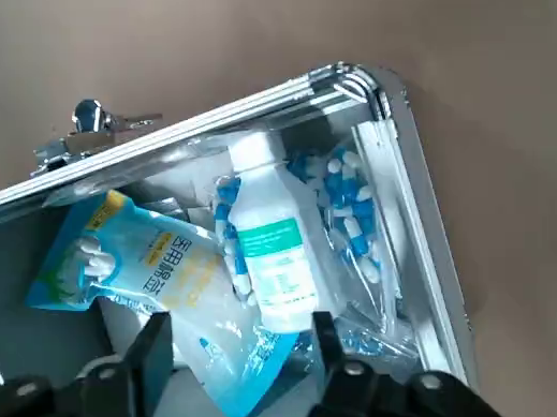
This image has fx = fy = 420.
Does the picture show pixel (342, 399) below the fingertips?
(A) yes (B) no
(A) yes
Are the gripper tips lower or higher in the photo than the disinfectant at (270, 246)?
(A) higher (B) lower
(B) lower
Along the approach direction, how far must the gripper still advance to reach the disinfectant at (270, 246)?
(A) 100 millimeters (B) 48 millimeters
(B) 48 millimeters
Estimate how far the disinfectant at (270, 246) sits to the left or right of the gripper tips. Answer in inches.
right 0.4 inches
